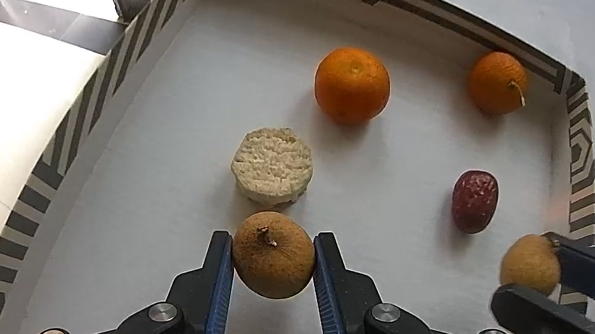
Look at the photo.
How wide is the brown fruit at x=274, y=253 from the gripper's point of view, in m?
0.027 m
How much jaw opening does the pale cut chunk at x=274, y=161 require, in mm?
30 mm
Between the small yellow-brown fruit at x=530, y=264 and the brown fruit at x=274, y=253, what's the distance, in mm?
86 mm
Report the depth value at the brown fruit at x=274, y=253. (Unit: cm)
10.7 cm
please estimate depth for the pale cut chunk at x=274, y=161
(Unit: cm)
14.1 cm
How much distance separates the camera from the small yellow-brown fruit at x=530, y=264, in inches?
3.8 in
